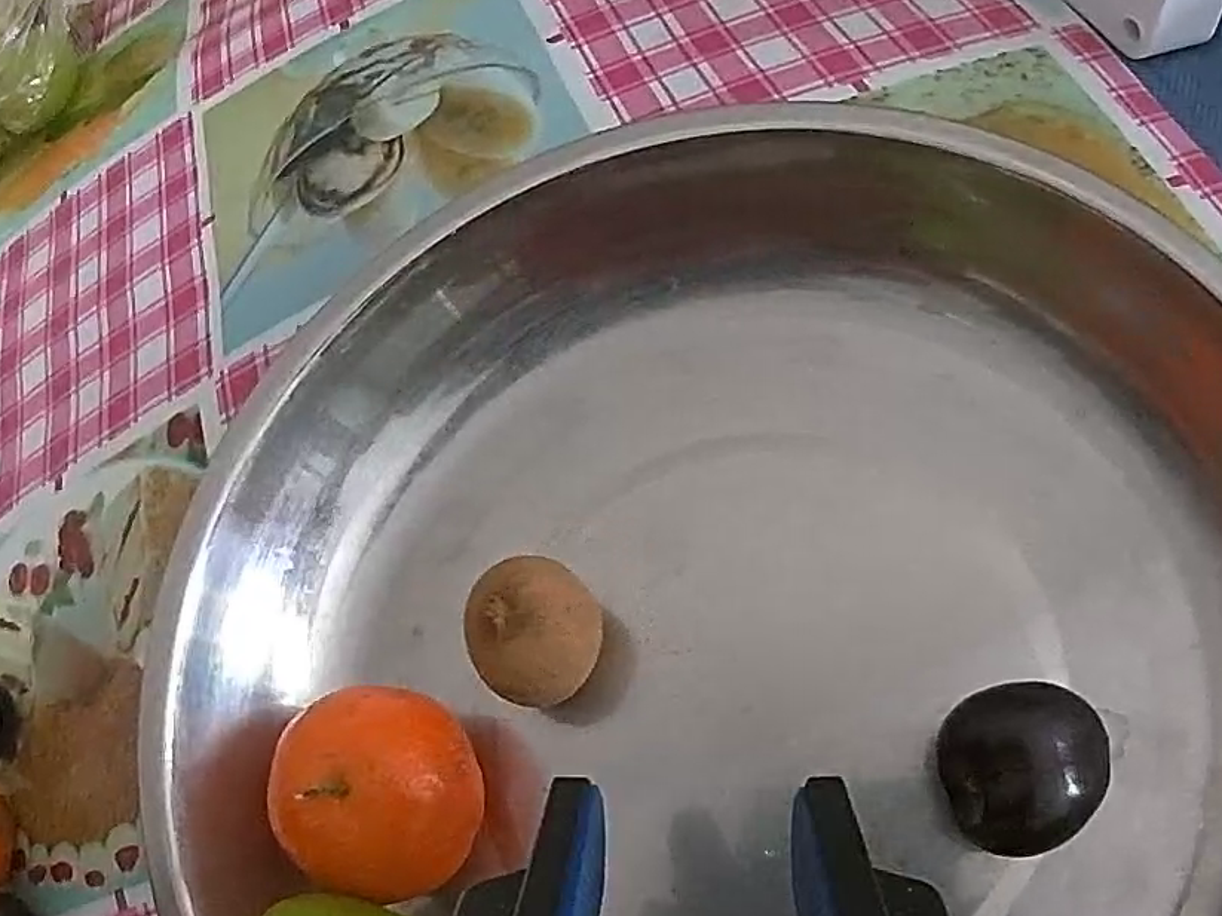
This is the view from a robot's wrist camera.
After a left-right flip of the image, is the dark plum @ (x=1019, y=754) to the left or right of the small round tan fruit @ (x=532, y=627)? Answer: left
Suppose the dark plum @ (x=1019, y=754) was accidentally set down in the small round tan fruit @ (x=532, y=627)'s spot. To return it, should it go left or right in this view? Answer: right
